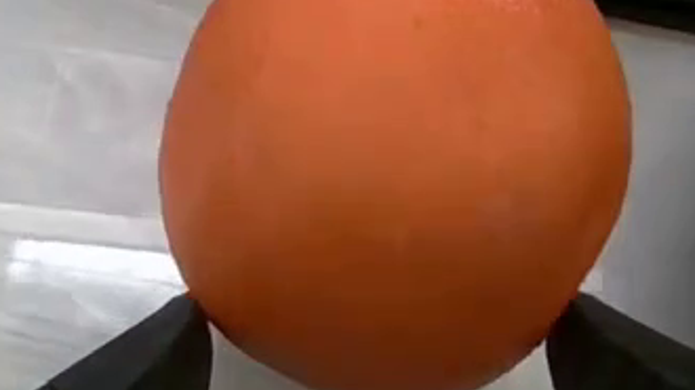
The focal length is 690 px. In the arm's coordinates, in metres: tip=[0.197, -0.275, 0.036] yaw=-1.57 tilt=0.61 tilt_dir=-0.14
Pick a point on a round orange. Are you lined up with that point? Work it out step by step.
Round orange: pixel (396, 146)
Spot straight below the gripper: (381, 326)
Gap right in the image ≈ -0.005 m, after correcting for the viewing angle (in raw pixels, the point is right of the landing spot)
Gap up in the image ≈ 0.018 m
Image right, in the arm's axes = (cos(yaw), sin(yaw)) = (cos(-1.57), sin(-1.57)) = (0.001, -1.000)
Image up, in the arm's axes = (-sin(yaw), cos(yaw)) = (1.000, 0.001)
Move = gap right · image right + gap up · image up = -0.005 · (0.001, -1.000) + 0.018 · (1.000, 0.001) = (0.018, 0.005) m
New position = tip + move = (0.197, -0.275) + (0.018, 0.005) = (0.215, -0.270) m
Distance to move = √(0.018² + 0.005²) = 0.019 m
Lined up (within 0.02 m)? 0.019 < 0.02, so yes
